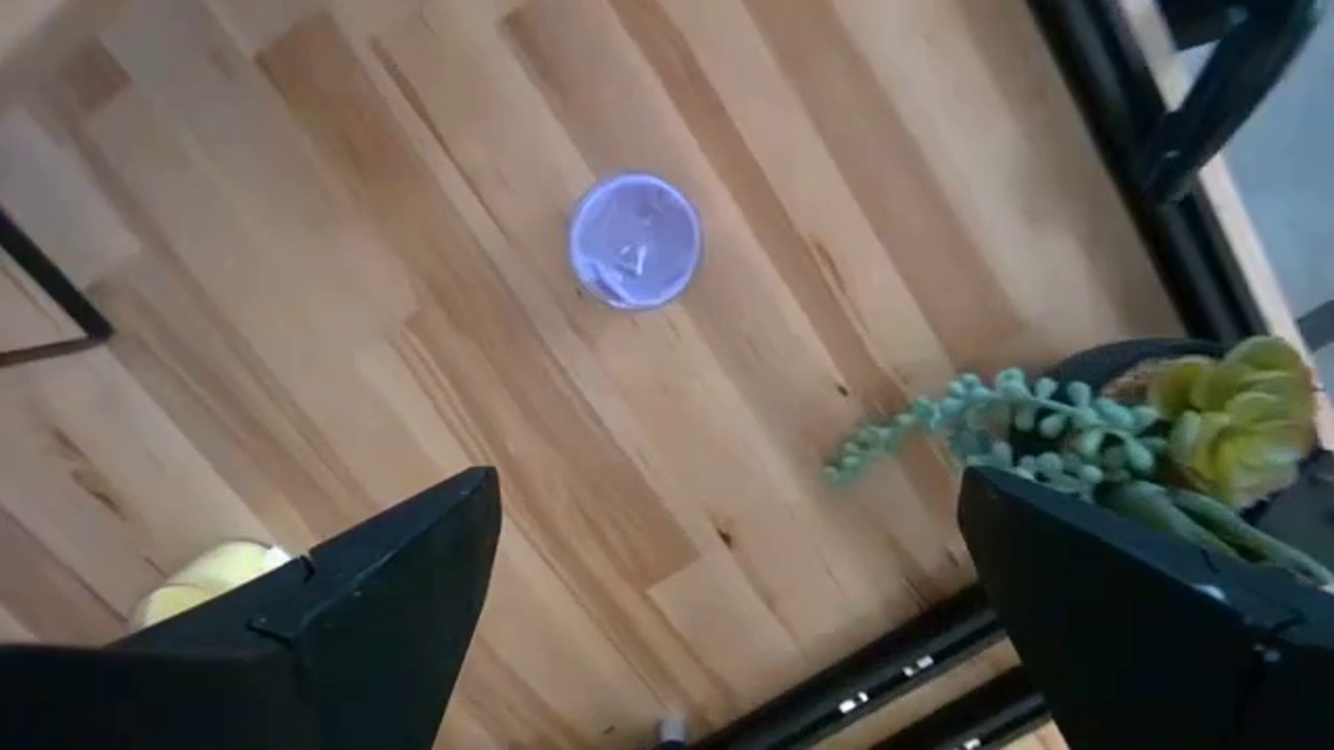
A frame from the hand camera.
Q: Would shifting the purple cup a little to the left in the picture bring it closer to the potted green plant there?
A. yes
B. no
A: B
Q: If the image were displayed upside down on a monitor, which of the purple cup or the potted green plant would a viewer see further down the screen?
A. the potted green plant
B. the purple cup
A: B
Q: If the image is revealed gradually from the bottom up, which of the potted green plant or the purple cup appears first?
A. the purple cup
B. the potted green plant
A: B
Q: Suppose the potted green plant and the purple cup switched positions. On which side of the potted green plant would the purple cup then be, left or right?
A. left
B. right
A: B
